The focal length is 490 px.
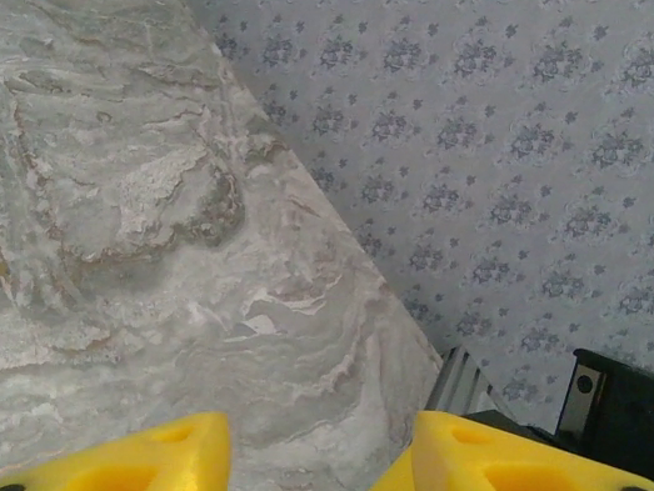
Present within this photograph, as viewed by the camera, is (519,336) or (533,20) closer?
(533,20)

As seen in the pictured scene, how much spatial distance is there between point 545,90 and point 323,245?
0.290 m

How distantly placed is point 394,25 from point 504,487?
571 mm

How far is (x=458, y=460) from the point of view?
71 mm

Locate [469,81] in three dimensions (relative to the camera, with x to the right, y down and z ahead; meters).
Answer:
(0.157, -0.180, 0.549)

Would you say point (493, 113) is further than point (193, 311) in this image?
Yes

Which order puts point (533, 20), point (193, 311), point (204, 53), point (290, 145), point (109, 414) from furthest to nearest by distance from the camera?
point (290, 145) → point (204, 53) → point (533, 20) → point (193, 311) → point (109, 414)

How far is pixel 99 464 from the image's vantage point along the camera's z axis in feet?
0.227

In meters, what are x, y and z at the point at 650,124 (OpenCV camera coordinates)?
(0.318, -0.119, 0.494)

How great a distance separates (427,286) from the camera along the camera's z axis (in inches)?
25.65

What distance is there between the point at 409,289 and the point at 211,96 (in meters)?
0.350

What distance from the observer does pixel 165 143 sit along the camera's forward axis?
47.2 cm

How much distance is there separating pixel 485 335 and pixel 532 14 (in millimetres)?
376

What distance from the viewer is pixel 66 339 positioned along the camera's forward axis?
0.319 metres

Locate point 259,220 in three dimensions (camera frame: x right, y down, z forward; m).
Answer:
(-0.072, -0.026, 0.520)

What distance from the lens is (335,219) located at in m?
0.629

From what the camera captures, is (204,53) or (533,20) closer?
(533,20)

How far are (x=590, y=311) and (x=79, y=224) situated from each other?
547 mm

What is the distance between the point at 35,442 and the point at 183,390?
107 mm

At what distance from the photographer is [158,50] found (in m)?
0.527

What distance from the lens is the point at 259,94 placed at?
66.6 centimetres

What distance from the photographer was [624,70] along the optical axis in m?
0.488

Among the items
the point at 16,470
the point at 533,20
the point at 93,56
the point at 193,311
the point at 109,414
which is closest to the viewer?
the point at 16,470
